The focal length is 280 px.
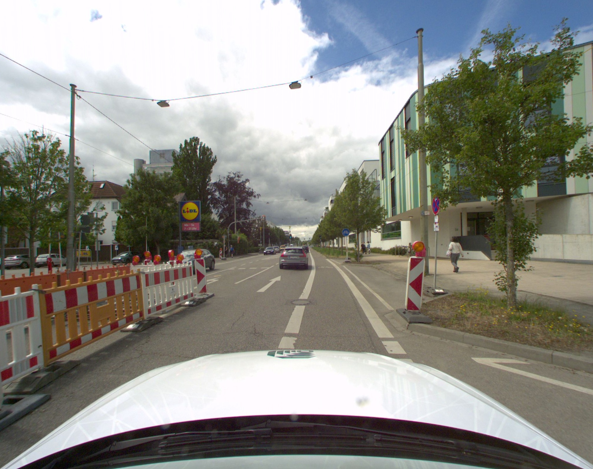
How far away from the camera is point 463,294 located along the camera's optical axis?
728 centimetres

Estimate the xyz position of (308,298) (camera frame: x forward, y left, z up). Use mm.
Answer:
(7792, -304, -1744)

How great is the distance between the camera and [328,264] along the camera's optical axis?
869 inches

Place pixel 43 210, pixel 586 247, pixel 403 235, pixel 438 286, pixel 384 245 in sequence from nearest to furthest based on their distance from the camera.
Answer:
pixel 438 286, pixel 586 247, pixel 43 210, pixel 403 235, pixel 384 245

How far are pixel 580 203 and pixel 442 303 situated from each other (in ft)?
49.1

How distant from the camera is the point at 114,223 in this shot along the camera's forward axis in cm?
3835

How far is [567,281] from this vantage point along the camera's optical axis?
8648mm

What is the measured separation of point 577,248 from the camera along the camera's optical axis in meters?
13.8

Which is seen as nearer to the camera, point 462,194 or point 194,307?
point 462,194

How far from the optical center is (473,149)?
16.9 feet

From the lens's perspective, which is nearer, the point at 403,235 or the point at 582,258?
the point at 582,258

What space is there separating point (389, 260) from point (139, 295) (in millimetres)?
20383

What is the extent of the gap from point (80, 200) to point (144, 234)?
453 inches

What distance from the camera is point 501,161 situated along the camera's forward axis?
563 centimetres

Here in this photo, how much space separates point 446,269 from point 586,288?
241 inches

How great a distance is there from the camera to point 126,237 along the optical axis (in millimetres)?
30548

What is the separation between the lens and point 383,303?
713cm

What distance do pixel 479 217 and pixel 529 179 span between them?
19.0m

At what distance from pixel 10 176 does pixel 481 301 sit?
17673mm

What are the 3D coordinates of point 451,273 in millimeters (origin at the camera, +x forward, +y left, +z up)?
(12160, -6493, -1633)

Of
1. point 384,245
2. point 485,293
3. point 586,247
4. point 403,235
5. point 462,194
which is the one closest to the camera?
point 462,194

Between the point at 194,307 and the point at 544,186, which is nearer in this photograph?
the point at 194,307

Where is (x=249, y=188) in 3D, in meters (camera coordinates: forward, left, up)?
(68.54, 11.59, 10.98)
